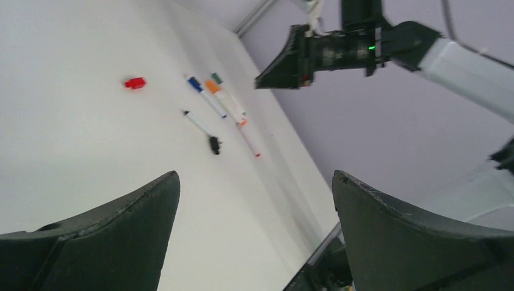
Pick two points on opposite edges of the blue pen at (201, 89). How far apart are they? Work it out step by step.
Real span ≈ 11.3 cm
Edge pixels: (187, 75), (226, 116)
Apparent span = sqrt((226 - 187)^2 + (116 - 75)^2) = 57 px
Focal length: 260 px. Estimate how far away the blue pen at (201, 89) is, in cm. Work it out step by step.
Depth = focal length * real span / apparent span = 260 * 11.3 / 57 = 51.5 cm
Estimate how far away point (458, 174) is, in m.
0.671
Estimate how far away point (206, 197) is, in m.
0.388
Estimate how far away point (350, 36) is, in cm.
42.4
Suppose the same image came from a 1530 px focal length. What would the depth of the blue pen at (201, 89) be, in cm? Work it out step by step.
Depth = focal length * real span / apparent span = 1530 * 11.3 / 57 = 303.3 cm
